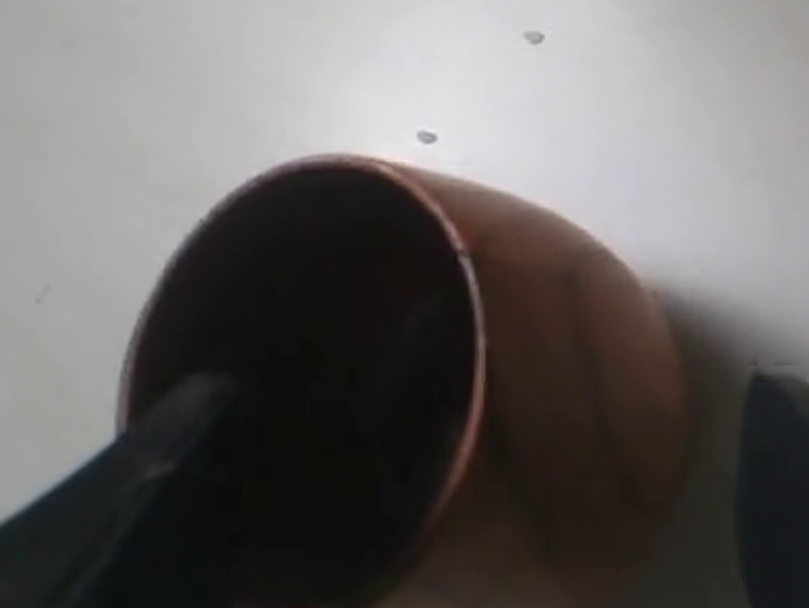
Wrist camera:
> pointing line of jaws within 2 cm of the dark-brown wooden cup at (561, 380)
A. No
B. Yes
B.
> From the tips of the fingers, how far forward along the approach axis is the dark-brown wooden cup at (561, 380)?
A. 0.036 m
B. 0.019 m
B.
